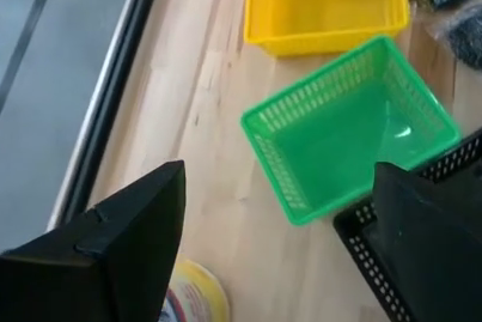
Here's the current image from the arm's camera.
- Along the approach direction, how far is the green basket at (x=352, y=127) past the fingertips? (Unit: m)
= 0.257
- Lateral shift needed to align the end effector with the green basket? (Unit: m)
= 0.093 right
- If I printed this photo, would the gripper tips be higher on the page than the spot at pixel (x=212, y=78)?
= no
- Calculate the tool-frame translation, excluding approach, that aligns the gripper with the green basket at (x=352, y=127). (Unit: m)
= 0.093 right, then 0.081 down
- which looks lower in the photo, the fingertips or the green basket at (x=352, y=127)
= the fingertips
